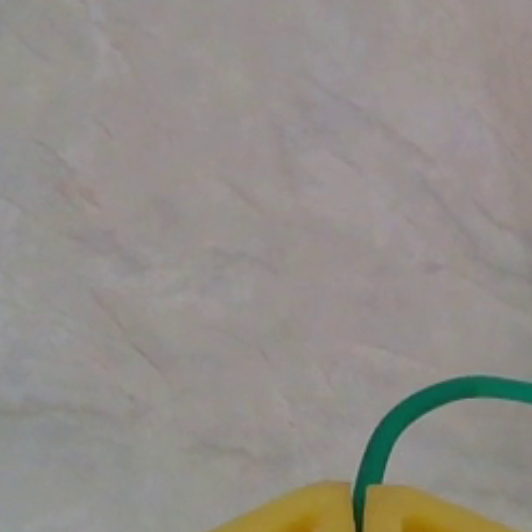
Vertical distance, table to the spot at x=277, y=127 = 0.0 cm
